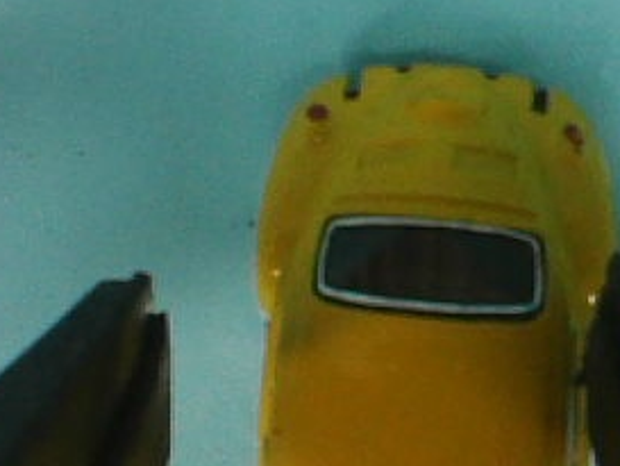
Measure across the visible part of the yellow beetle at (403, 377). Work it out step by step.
Actual size ≈ 3.4 cm
Opposite edges: (266, 370), (579, 386)
Apparent size = sqrt((579 - 266)^2 + (386 - 370)^2) = 313 px
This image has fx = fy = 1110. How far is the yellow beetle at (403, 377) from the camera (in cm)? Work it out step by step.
Depth = focal length * actual size / apparent size = 1110 * 3.4 / 313 = 12.1 cm
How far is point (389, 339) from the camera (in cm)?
11.7
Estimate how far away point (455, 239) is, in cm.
12.3
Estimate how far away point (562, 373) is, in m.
0.120
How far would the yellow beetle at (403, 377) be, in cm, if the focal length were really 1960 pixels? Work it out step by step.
Depth = focal length * actual size / apparent size = 1960 * 3.4 / 313 = 21.3 cm
